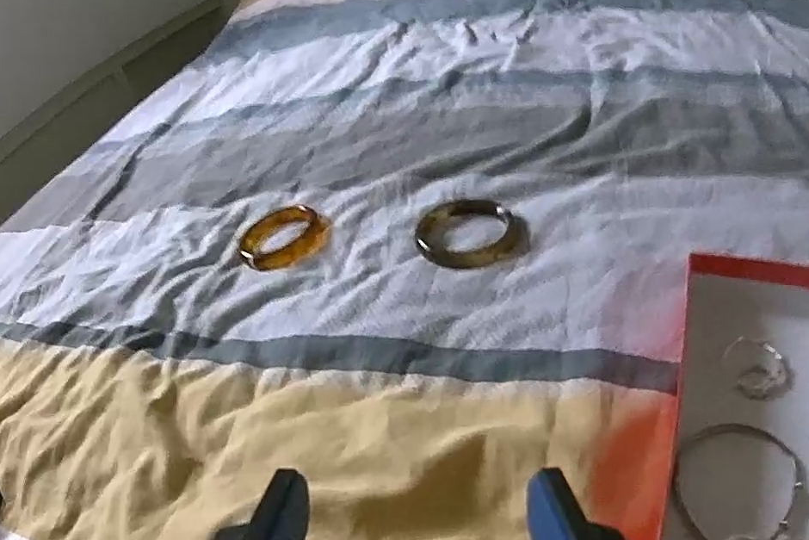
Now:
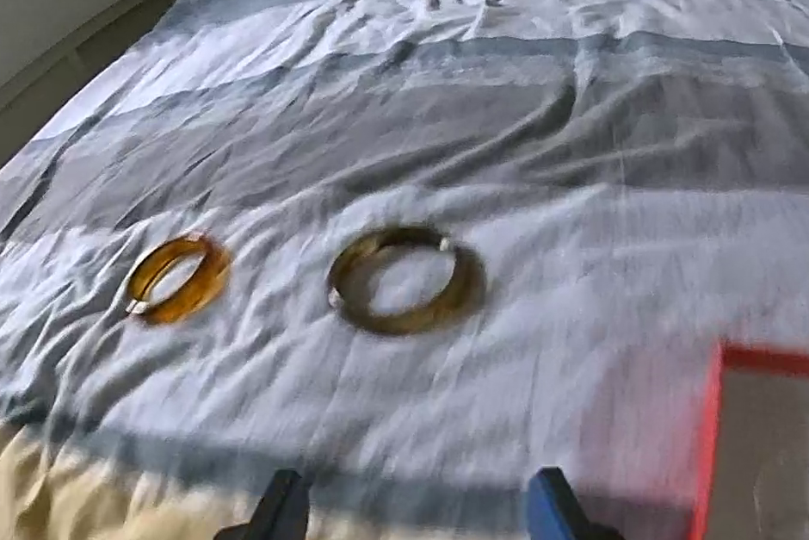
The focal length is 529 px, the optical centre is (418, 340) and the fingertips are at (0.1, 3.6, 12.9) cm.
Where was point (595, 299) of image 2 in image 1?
[607, 244]
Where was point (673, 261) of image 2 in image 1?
[662, 221]
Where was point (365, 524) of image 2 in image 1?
[455, 379]
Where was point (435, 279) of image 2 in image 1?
[494, 233]
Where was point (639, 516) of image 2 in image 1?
[643, 368]
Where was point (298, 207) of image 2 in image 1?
[383, 188]
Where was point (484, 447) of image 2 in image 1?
[535, 330]
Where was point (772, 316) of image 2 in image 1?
[733, 254]
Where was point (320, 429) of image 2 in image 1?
[418, 323]
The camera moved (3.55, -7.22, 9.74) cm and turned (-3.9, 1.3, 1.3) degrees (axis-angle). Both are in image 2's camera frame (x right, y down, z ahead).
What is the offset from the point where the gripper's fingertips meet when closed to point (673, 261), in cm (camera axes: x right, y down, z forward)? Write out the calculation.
Same point in image 1: (662, 221)
Lens distortion: too large to triangulate
Estimated depth ≈ 24.3 cm
Right of the camera ≈ 12.9 cm
Down from the camera ≈ -4.0 cm
Offset = (right, down, depth) − fingertips = (12.9, -4.0, 24.3) − (0.1, 3.6, 12.9) = (12.8, -7.6, 11.4) cm
If I closed now, would that point be between the fingertips? no
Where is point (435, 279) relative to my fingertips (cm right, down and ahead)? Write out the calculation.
Same point in image 1: (494, 233)
Lens distortion: small
Without the rotation = (494, 233) rotated by (3.9, -1.3, -1.3) degrees = (480, 194)
Shift in y = 194 − 279 = -85 px
Pixels from centre = 194 − 340 = -146 px
Depth = (focal length × move down − pixels from centre × move ahead) / shift = (529 × (-7.22) − (-146) × 9.74) / (-85) = (-3819.38 − (-1422.04)) / (-85) = -2397.34 / (-85) = 28.2 cm
Right of the camera = (x − centre x) × depth / focal length = (435 − 418) × 28.2 / 529 = 0.9 cm
Down from the camera = (y − centre y) × depth / focal length = (279 − 340) × 28.2 / 529 = -3.3 cm
Offset = (right, down, depth) − fingertips = (0.9, -3.3, 28.2) − (0.1, 3.6, 12.9) = (0.8, -6.9, 15.3) cm
If I closed now, would that point be between the fingertips? no
